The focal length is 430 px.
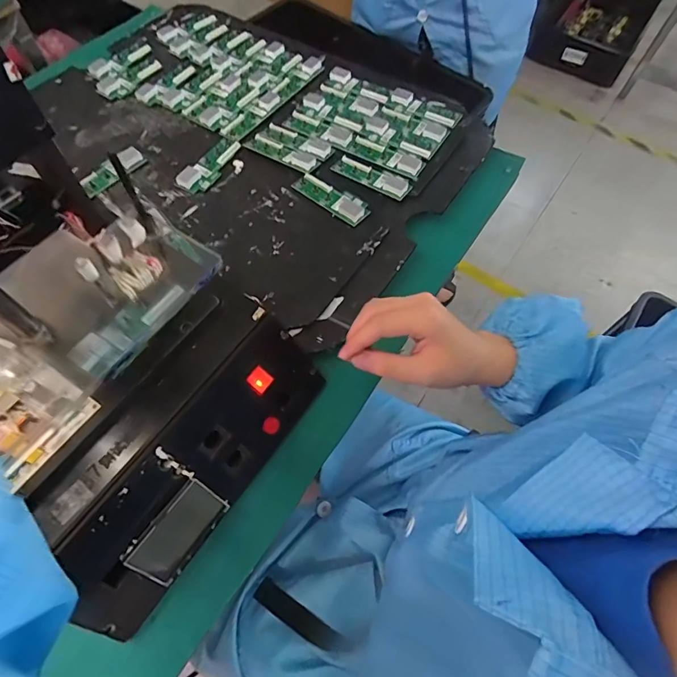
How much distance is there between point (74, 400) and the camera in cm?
31.9

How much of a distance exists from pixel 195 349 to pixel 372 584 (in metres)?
0.340

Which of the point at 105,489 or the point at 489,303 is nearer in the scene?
the point at 105,489

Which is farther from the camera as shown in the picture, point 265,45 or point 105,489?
point 265,45

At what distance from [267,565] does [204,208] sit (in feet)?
1.435

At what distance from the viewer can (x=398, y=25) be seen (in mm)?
947

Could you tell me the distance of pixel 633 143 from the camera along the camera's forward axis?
5.945ft

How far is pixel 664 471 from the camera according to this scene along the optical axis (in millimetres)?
191

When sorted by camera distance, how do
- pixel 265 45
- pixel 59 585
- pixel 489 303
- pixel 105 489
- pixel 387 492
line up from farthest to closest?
pixel 489 303 → pixel 265 45 → pixel 387 492 → pixel 105 489 → pixel 59 585

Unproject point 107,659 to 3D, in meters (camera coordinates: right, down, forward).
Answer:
(-0.167, 0.231, 0.314)

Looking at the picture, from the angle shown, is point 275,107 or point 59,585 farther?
point 275,107

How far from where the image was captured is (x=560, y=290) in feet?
4.836

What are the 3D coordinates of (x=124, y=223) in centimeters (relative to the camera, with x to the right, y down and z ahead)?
(-14.7, -7.9, 29.9)

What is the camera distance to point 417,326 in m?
0.326

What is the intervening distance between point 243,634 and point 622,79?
2447 mm

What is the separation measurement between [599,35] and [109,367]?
2712mm

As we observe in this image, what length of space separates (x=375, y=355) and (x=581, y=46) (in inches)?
88.31

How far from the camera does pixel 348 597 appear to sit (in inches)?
19.45

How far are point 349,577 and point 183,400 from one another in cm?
31.0

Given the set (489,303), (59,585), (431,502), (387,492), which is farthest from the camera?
(489,303)

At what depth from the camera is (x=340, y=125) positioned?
582 millimetres

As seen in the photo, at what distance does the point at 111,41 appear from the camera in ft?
2.199

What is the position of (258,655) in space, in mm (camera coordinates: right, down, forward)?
(-88, 348, 478)
